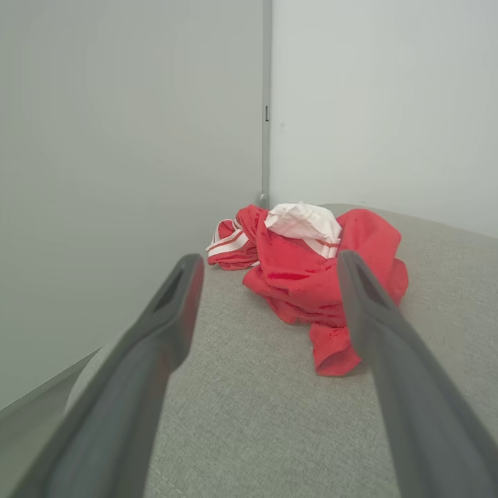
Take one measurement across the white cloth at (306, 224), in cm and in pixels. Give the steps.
Physical size ≈ 3.9 cm
Endpoints: (299, 239), (316, 205)
Size in the image = √((316 - 299)² + (239 - 205)²) = 38 px
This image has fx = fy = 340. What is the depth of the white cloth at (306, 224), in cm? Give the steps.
Depth = focal length × physical size / size in the image = 340 × 3.9 / 38 = 34.9 cm
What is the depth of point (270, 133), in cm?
87.3
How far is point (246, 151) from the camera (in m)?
0.819
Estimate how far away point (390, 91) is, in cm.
68.0
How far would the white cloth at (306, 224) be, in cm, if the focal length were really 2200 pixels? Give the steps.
Depth = focal length × physical size / size in the image = 2200 × 3.9 / 38 = 225.8 cm
